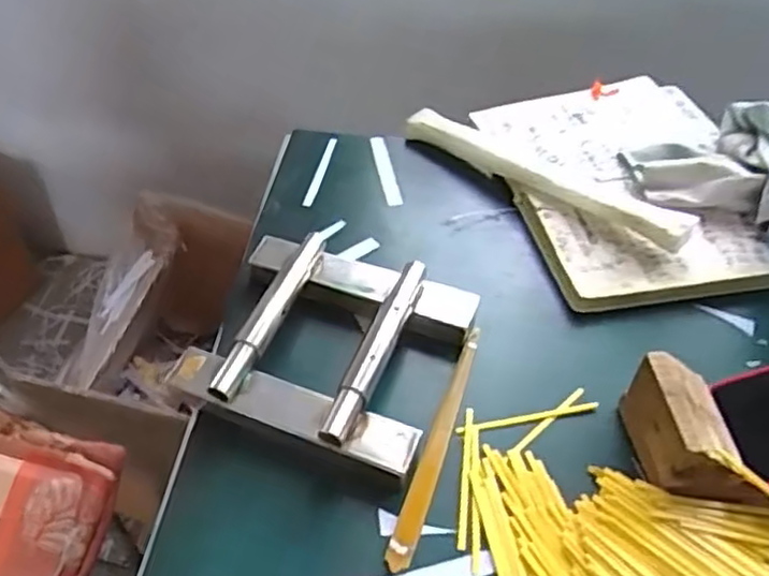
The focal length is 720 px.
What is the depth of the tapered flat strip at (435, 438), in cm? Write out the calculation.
Edges: (479, 328), (392, 573)
True size ≈ 19.3 cm
Apparent size = √((479 − 392)² + (573 − 328)²) = 260 px
Depth = focal length × true size / apparent size = 720 × 19.3 / 260 = 53.4 cm
